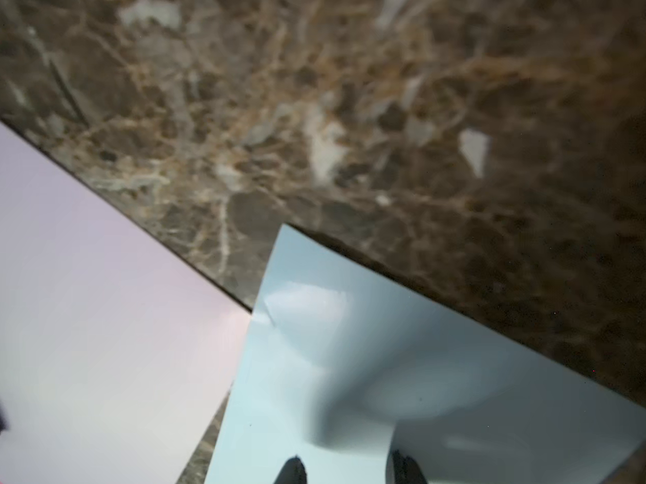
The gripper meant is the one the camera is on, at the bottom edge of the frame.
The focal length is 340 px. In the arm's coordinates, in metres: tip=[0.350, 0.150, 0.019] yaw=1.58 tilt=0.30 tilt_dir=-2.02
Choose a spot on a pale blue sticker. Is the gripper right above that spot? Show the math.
Pale blue sticker: at (417, 363)
Spot straight below the gripper: (353, 451)
Error right in the picture: about 0.016 m
Error up in the picture: about 0.032 m
Picture right, in the arm's axes = (cos(yaw), sin(yaw)) = (cos(1.58), sin(1.58)) = (-0.009, 1.000)
Picture up, in the arm's axes = (-sin(yaw), cos(yaw)) = (-1.000, -0.009)
Move = error right * picture right + error up * picture up = 0.016 * (-0.009, 1.000) + 0.032 * (-1.000, -0.009) = (-0.032, 0.016) m
New position = tip + move = (0.350, 0.150) + (-0.032, 0.016) = (0.318, 0.166) m
Distance to move = sqrt((-0.032)^2 + 0.016^2) = 0.036 m
Lined up (within 0.02 m)? 0.036 >= 0.02, so no
